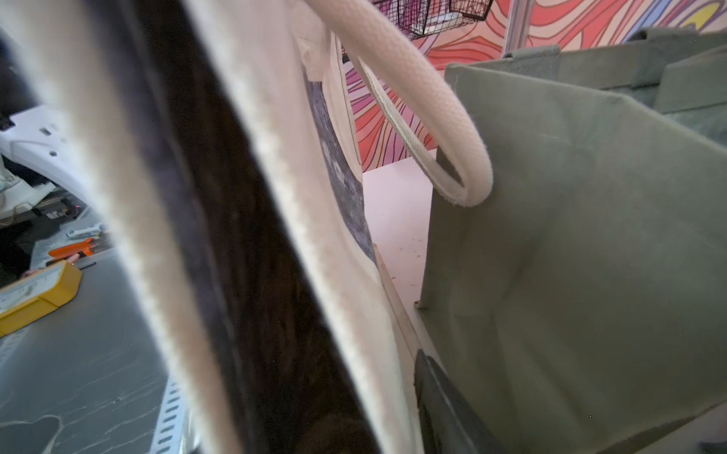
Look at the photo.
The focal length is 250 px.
depth of the spot at x=531, y=53 = 21cm
depth order the spot at x=639, y=178 vs the spot at x=135, y=410 - farther = the spot at x=135, y=410
Euclidean the spot at x=531, y=53–the spot at x=285, y=391 = 28cm
depth of the spot at x=621, y=50 = 21cm
